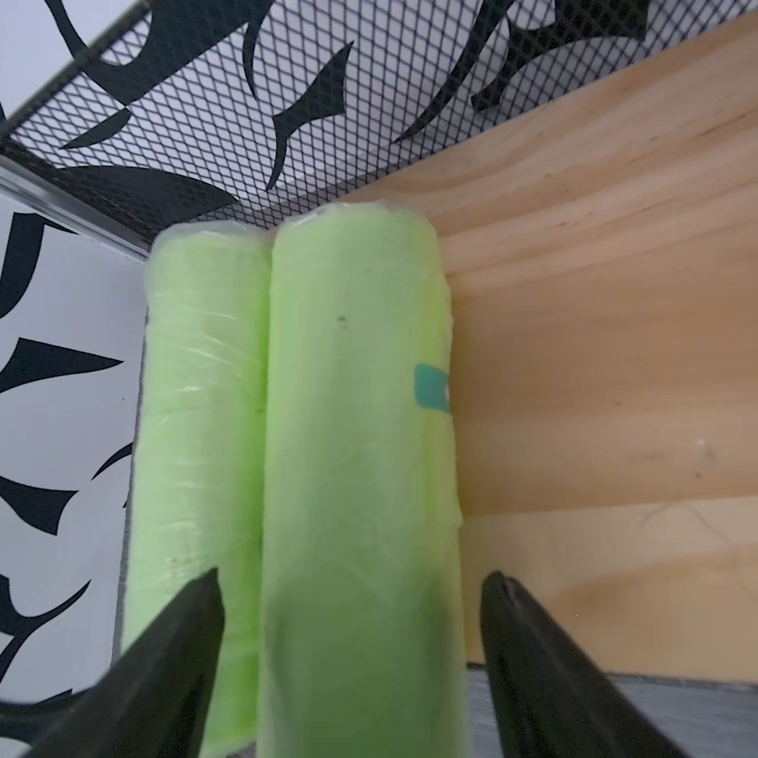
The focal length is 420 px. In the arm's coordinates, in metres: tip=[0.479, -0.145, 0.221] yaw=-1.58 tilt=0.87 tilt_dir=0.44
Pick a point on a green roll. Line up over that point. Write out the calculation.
Green roll: at (354, 427)
Going straight down, the gripper lands at: (343, 604)
Error right in the picture ≈ 0.009 m
Error up in the picture ≈ 0.035 m
Picture right, in the arm's axes = (cos(yaw), sin(yaw)) = (cos(-1.58), sin(-1.58)) = (-0.009, -1.000)
Picture up, in the arm's axes = (-sin(yaw), cos(yaw)) = (1.000, -0.009)
Move = error right · picture right + error up · picture up = 0.009 · (-0.009, -1.000) + 0.035 · (1.000, -0.009) = (0.035, -0.009) m
Goal = tip + move = (0.479, -0.145) + (0.035, -0.009) = (0.514, -0.154) m
Length of the move = √(0.035² + (-0.009)²) = 0.036 m
Already lined up (within 0.02 m)? 0.036 ≥ 0.02, so no
